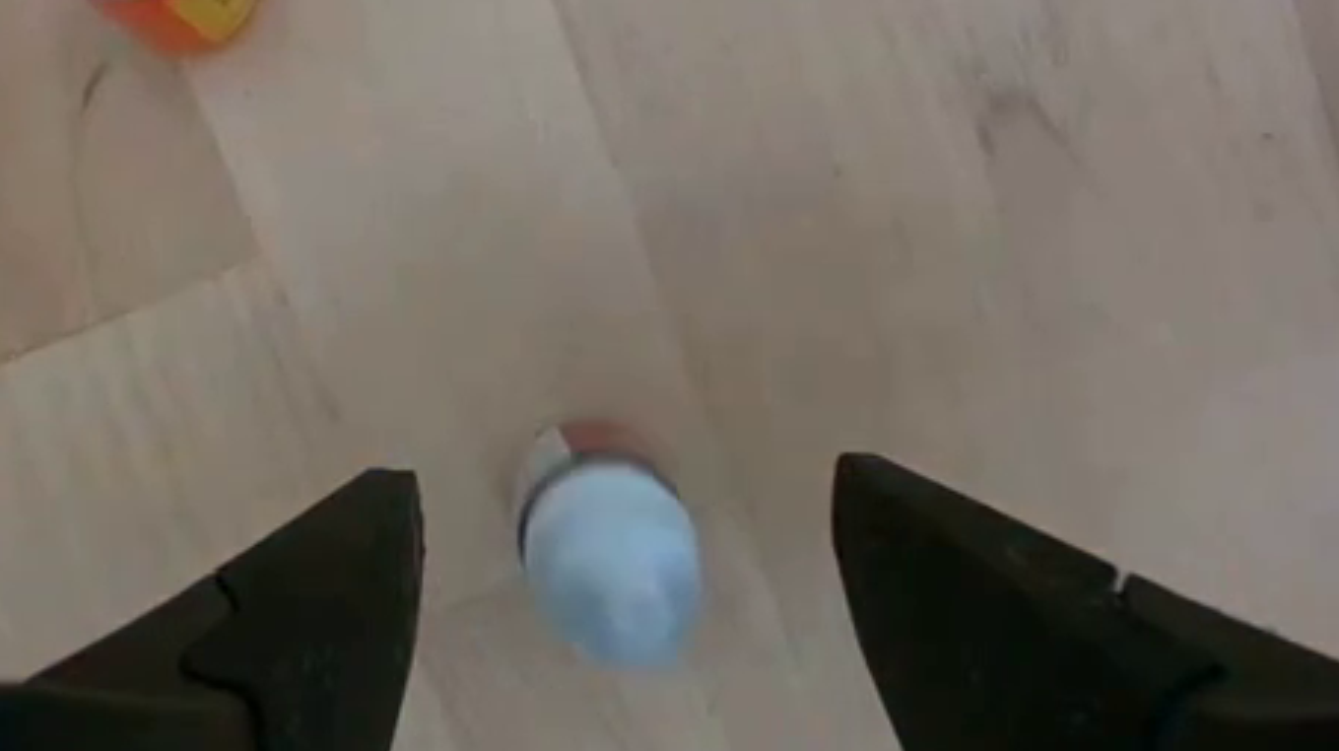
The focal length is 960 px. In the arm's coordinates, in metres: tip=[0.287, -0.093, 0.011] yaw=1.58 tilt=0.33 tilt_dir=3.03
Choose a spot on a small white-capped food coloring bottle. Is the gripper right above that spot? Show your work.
Small white-capped food coloring bottle: at (607, 551)
Where the gripper would land: (632, 488)
Gap right in the image: about -0.005 m
Gap up in the image: about -0.002 m
Image right, in the arm's axes = (cos(yaw), sin(yaw)) = (cos(1.58), sin(1.58)) = (-0.009, 1.000)
Image up, in the arm's axes = (-sin(yaw), cos(yaw)) = (-1.000, -0.009)
Move = gap right * image right + gap up * image up = -0.005 * (-0.009, 1.000) + (-0.002) * (-1.000, -0.009) = (0.002, -0.005) m
Goal = tip + move = (0.287, -0.093) + (0.002, -0.005) = (0.289, -0.098) m
Length of the move = sqrt(0.002^2 + (-0.005)^2) = 0.005 m
Lined up (within 0.02 m)? 0.005 < 0.02, so yes
